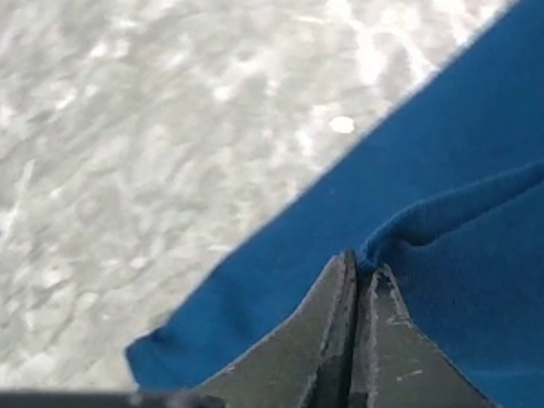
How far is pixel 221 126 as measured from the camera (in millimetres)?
322

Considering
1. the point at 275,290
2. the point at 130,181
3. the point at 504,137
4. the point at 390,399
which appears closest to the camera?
the point at 390,399

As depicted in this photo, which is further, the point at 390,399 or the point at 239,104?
the point at 239,104

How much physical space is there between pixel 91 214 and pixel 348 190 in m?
0.14

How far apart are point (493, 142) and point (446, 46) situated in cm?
4.3

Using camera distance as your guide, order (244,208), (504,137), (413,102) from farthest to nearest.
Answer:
(244,208), (413,102), (504,137)

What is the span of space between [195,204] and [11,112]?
4.74 inches

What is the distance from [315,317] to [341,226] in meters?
0.18

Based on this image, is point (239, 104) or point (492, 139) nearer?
point (492, 139)

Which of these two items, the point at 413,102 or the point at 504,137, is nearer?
the point at 504,137

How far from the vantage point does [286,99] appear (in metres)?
0.30

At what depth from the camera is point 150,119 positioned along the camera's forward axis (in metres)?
0.34

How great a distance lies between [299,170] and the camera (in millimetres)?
304

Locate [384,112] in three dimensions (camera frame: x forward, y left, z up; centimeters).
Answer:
(28.1, -4.5, 3.7)

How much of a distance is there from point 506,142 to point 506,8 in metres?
0.05

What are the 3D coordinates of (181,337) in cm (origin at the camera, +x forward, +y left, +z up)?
(31.8, 3.8, -5.7)

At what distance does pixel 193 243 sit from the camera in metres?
0.34

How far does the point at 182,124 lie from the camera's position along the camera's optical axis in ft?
1.09

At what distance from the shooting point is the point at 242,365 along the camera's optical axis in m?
0.09

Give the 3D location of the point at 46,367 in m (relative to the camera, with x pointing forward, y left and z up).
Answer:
(0.394, 0.115, -0.085)

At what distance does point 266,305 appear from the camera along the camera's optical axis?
0.982ft

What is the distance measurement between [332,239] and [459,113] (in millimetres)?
72

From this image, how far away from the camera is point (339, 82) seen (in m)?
0.29
